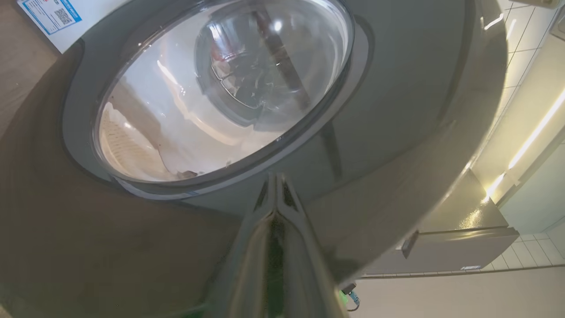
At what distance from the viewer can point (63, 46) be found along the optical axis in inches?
18.28
